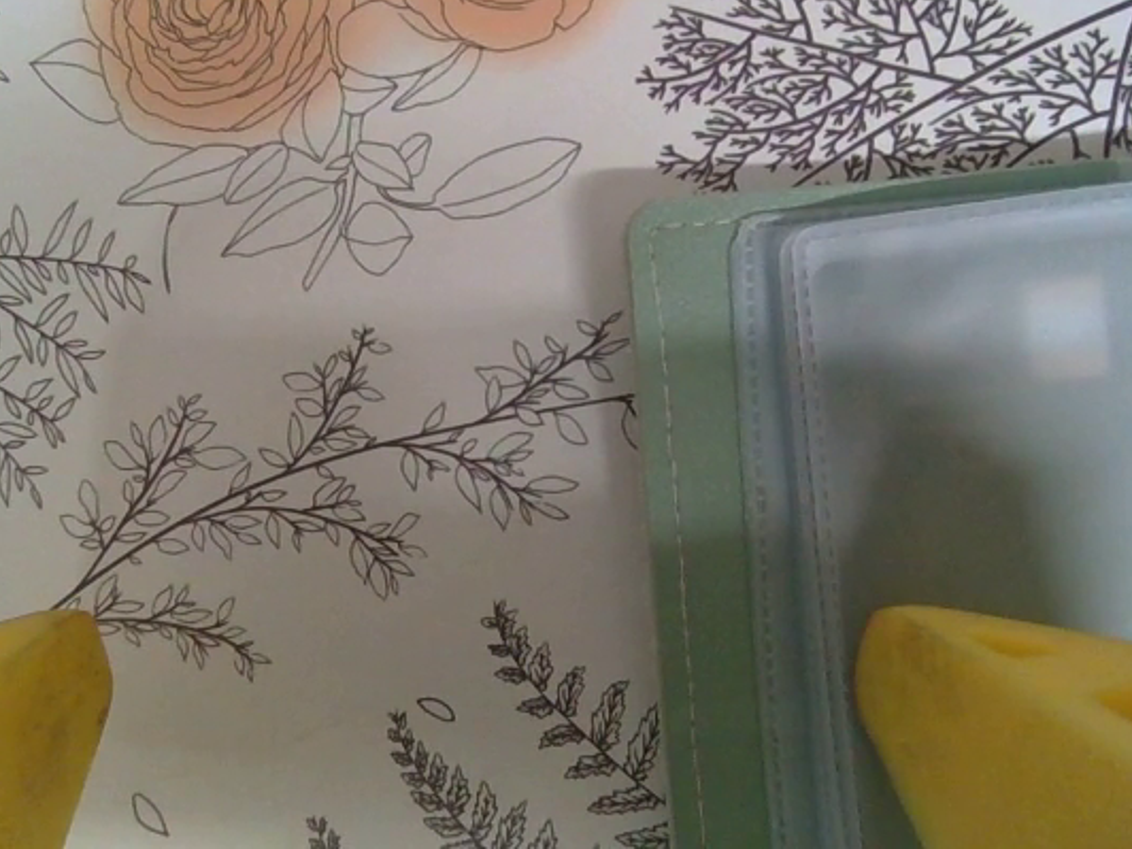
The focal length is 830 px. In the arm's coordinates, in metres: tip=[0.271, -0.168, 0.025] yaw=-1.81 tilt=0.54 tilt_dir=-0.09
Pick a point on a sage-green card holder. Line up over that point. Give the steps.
Sage-green card holder: at (905, 381)
Spot straight below the gripper: (523, 613)
Gap right in the picture ≈ 0.044 m
Gap up in the picture ≈ 0.029 m
Picture right, in the arm's axes = (cos(yaw), sin(yaw)) = (cos(-1.81), sin(-1.81)) = (-0.237, -0.972)
Picture up, in the arm's axes = (-sin(yaw), cos(yaw)) = (0.972, -0.237)
Move = gap right · picture right + gap up · picture up = 0.044 · (-0.237, -0.972) + 0.029 · (0.972, -0.237) = (0.018, -0.050) m
Goal = tip + move = (0.271, -0.168) + (0.018, -0.050) = (0.289, -0.218) m
Length of the move = √(0.018² + (-0.050)²) = 0.053 m
Lined up before moving (within 0.02 m)? 0.053 ≥ 0.02, so no
